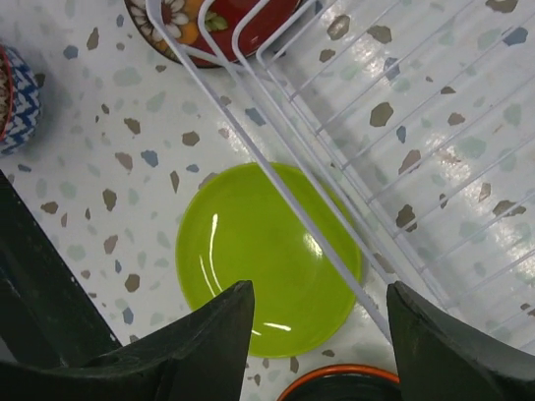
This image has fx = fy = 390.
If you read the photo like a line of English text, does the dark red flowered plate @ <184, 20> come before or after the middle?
Before
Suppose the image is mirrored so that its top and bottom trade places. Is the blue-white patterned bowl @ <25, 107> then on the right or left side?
Left
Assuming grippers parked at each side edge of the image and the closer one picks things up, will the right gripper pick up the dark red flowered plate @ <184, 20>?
No
